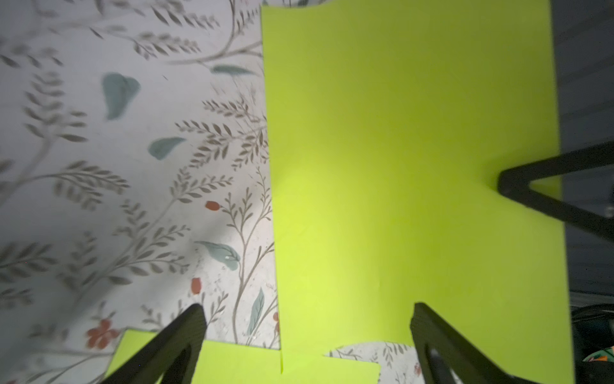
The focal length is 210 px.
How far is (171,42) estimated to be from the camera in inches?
6.28

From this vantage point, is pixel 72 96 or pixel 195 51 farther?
pixel 195 51

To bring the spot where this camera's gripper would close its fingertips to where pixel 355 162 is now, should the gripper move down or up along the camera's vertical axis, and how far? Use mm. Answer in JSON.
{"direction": "up", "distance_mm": 75}

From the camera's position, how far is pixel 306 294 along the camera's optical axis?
0.598ft

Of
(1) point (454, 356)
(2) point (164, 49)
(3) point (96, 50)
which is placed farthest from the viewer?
(2) point (164, 49)

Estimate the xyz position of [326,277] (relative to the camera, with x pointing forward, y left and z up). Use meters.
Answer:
(0.188, -0.017, -0.071)

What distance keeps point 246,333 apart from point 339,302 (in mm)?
81

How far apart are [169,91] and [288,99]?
9.4cm

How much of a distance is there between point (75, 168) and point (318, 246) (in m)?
0.166

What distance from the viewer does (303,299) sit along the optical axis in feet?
0.592

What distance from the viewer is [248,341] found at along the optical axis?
15.3 cm

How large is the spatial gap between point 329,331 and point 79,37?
0.264 meters

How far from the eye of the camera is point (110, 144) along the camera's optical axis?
0.132 m

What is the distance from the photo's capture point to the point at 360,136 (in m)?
0.195

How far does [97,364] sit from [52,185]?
0.303 ft

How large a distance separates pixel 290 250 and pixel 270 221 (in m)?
0.028

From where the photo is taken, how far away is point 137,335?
12.4 centimetres

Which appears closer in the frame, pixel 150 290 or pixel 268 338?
pixel 150 290

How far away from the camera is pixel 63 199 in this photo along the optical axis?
0.384 ft

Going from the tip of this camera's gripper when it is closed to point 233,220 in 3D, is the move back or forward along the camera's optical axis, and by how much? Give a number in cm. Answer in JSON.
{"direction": "forward", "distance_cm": 6.7}

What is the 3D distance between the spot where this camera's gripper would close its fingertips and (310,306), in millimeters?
96

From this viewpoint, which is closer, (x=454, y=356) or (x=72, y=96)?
(x=454, y=356)

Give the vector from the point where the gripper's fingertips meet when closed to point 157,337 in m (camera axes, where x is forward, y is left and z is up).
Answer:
(-0.022, 0.051, 0.004)

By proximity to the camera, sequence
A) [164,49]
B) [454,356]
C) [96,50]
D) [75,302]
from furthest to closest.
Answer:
[164,49] > [96,50] > [75,302] > [454,356]

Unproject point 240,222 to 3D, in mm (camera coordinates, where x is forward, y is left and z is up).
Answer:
(164, 50, -22)

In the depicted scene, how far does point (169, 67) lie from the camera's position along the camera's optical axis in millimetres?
156

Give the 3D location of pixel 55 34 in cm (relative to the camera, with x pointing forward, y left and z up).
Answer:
(12.7, 14.8, 8.7)
